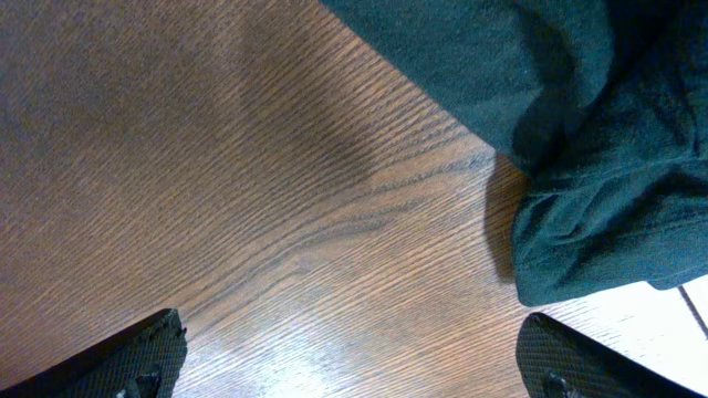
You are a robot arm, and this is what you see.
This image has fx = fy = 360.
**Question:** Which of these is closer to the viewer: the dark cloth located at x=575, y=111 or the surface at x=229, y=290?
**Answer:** the dark cloth located at x=575, y=111

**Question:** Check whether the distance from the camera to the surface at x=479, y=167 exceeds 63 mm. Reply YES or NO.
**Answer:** YES

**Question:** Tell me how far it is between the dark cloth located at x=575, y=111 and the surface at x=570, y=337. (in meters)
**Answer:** about 0.076 m

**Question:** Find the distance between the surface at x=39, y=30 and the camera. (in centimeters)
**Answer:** about 14.3 cm

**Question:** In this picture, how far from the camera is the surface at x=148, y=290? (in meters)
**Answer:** about 0.190 m

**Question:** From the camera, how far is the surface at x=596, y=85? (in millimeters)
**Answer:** about 109 mm

